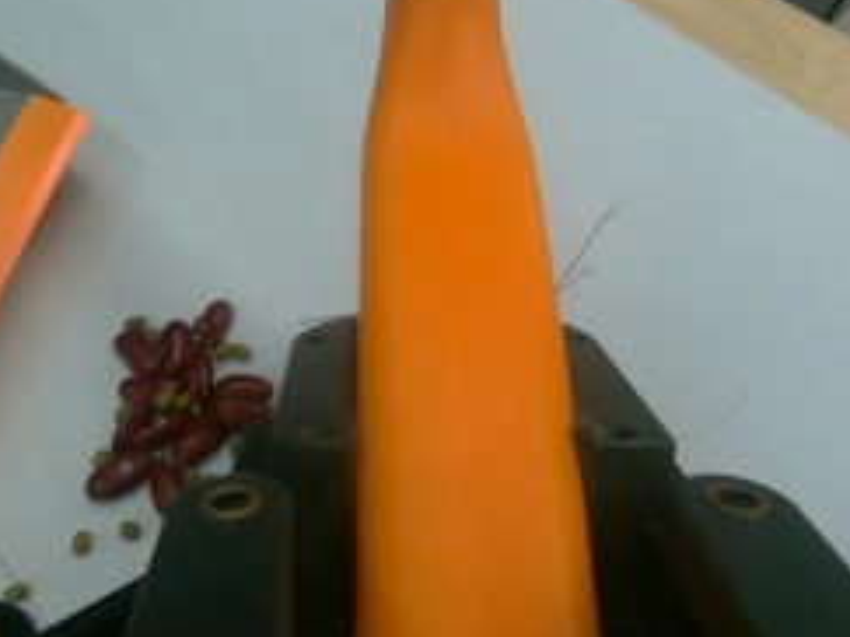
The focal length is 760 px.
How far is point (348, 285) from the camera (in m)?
0.218
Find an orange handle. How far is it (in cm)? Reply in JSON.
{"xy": [477, 610], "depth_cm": 7.0}
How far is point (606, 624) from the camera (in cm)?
7.9
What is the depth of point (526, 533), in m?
0.073
